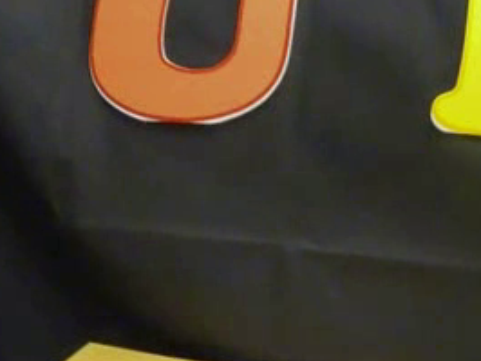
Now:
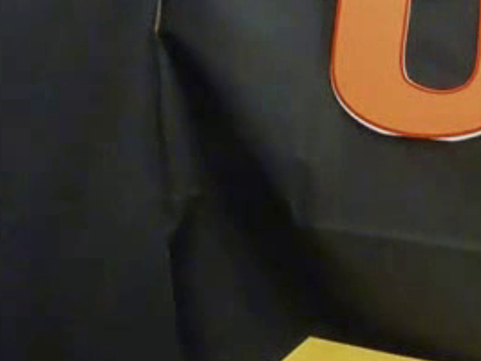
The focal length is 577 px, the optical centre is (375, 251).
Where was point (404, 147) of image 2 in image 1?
[164, 133]
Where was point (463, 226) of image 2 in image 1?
[227, 216]
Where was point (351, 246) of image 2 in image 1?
[117, 244]
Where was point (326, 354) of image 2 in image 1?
out of view
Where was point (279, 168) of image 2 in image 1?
[41, 165]
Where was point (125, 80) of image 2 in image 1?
out of view
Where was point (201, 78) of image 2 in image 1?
out of view
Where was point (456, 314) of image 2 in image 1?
[231, 313]
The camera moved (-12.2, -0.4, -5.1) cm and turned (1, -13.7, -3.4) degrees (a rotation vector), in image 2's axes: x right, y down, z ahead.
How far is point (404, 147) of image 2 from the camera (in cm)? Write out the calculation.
Same point in image 1: (164, 133)
Lens distortion: too large to triangulate
Depth ≈ 73.8 cm
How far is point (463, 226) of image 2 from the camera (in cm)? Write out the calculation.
Same point in image 1: (227, 216)
Lens distortion: too large to triangulate
Depth ≈ 73.4 cm
